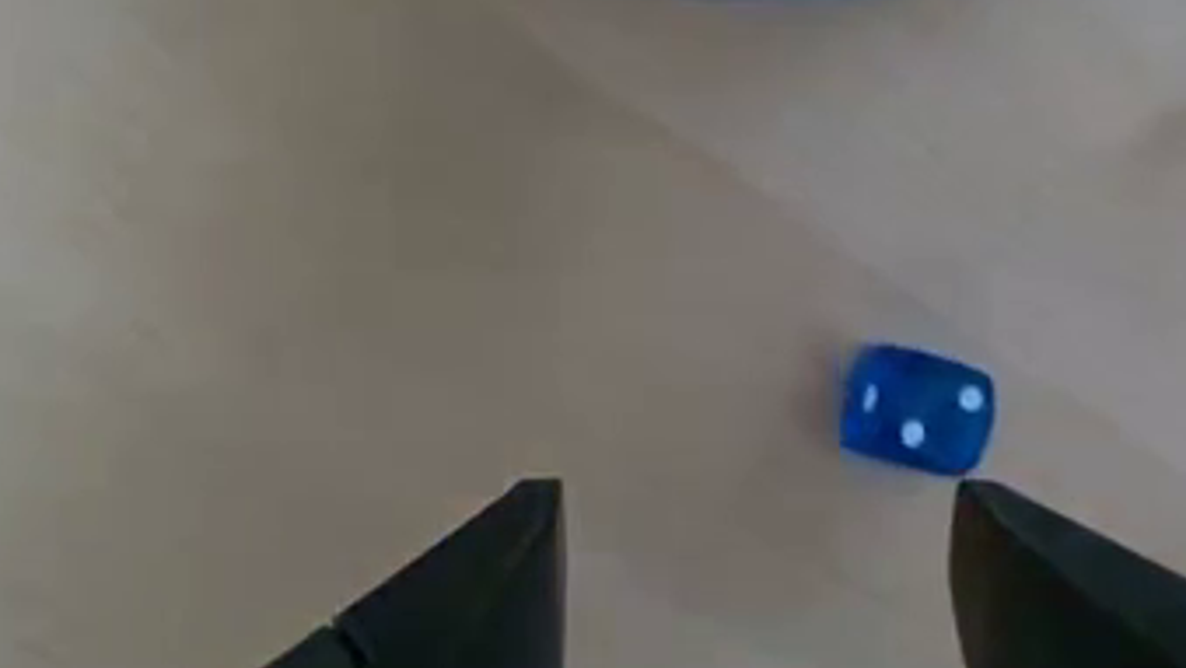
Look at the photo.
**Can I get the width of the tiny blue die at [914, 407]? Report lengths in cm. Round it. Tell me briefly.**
The tiny blue die at [914, 407] is roughly 2 cm across.

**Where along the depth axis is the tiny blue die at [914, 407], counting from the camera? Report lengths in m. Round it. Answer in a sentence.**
From where the picture was taken, the tiny blue die at [914, 407] is about 0.14 m away.

